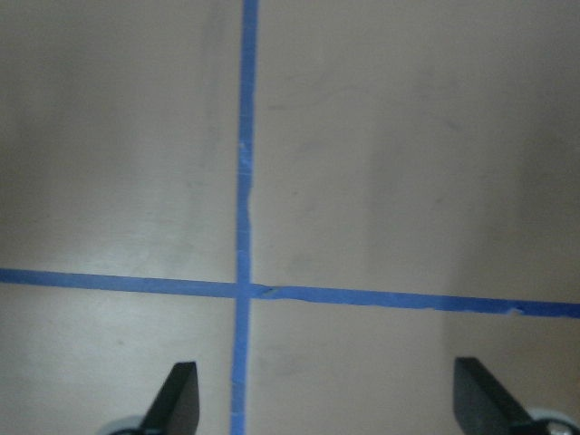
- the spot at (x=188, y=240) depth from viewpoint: 0.28 m
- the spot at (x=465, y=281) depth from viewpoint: 0.27 m
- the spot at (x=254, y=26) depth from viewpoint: 0.26 m
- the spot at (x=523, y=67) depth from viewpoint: 0.26 m
